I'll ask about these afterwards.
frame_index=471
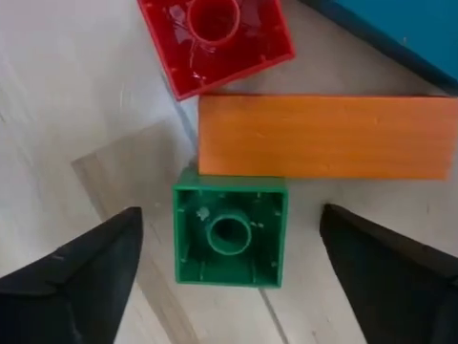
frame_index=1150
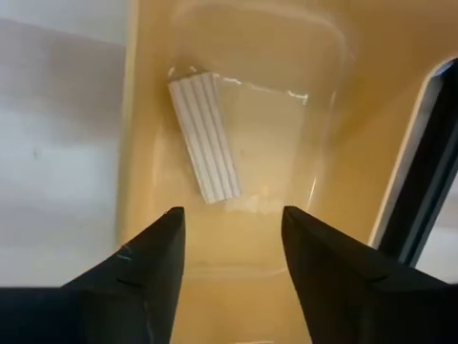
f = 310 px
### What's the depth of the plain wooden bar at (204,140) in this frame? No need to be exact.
17 cm.

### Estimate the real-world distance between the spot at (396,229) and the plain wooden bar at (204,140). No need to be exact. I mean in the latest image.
17 cm.

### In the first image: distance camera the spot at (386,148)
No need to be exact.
9 cm.

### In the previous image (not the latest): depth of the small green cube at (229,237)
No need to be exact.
9 cm.

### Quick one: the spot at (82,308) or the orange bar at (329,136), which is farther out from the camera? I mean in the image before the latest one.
The orange bar at (329,136).

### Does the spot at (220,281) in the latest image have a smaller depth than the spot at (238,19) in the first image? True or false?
False.

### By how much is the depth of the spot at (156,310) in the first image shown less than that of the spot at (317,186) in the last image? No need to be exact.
9 cm.

